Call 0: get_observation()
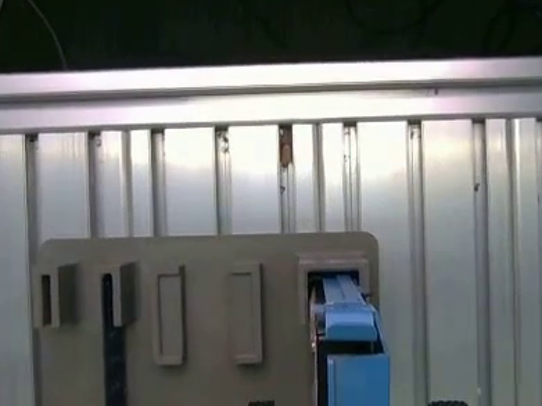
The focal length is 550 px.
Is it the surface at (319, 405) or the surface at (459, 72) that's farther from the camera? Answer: the surface at (459, 72)
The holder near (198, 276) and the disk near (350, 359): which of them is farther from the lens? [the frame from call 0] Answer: the holder
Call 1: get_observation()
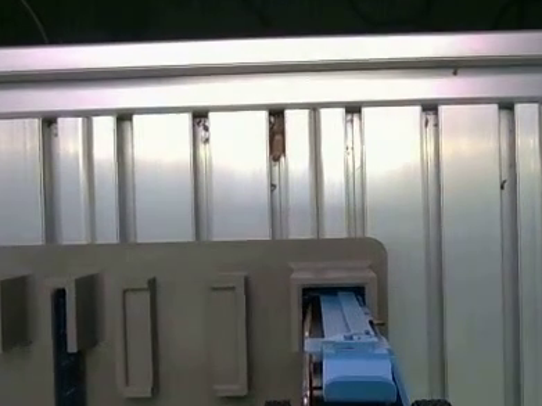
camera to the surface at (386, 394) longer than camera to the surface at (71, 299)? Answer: no
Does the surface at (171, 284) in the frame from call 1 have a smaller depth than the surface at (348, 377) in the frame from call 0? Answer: no
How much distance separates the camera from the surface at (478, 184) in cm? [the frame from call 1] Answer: 27.8 cm
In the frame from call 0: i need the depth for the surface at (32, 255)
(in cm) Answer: 35.8 cm
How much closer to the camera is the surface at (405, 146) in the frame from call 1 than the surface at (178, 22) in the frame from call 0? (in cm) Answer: 93.2 cm
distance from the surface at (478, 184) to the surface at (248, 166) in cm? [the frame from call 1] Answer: 12.0 cm
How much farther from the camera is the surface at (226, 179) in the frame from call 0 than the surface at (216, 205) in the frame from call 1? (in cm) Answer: 5.8 cm
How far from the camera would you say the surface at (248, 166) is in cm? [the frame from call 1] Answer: 28.9 cm
